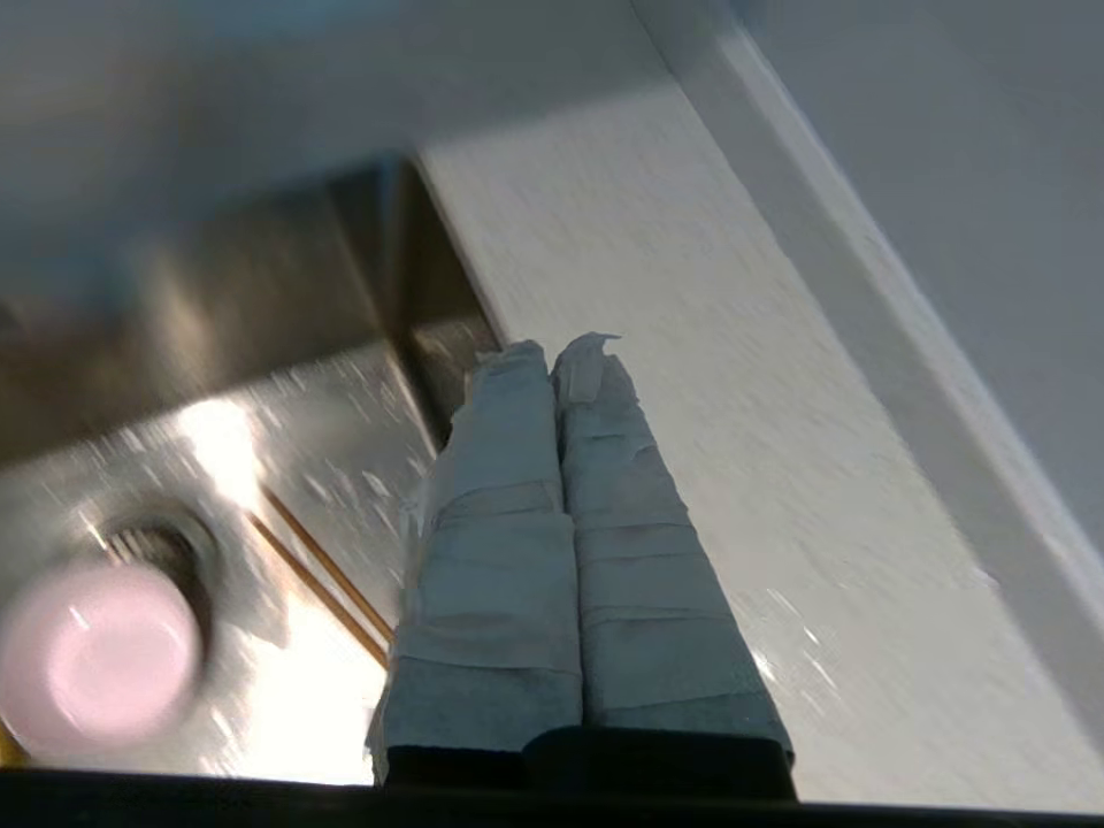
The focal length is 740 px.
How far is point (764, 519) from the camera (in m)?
0.333
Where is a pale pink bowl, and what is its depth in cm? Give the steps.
Location: (97, 636)
Edges: (71, 568), (114, 747)
Apparent span = sqrt((114 - 71)**2 + (747 - 568)**2) = 184 px
Real span ~ 12.3 cm
Distance from the camera = focal length * real span / apparent span = 740 * 12.3 / 184 = 49.5 cm
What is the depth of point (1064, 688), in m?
0.309
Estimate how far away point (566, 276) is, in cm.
37.1
